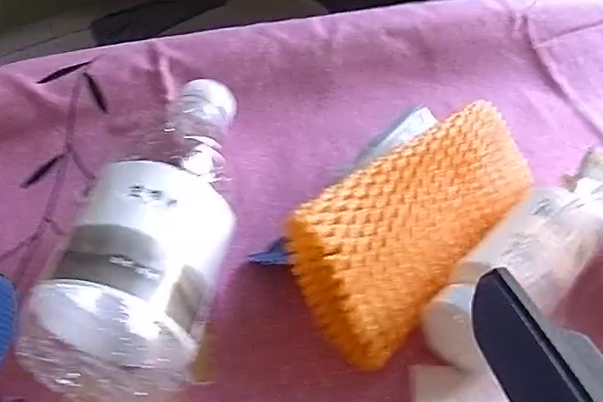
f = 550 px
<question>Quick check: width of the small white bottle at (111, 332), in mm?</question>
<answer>58</answer>
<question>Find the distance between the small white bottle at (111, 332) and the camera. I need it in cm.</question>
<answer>17.6</answer>
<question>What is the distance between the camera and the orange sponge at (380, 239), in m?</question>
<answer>0.209</answer>
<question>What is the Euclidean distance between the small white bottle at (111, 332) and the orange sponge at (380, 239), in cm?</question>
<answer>10.8</answer>
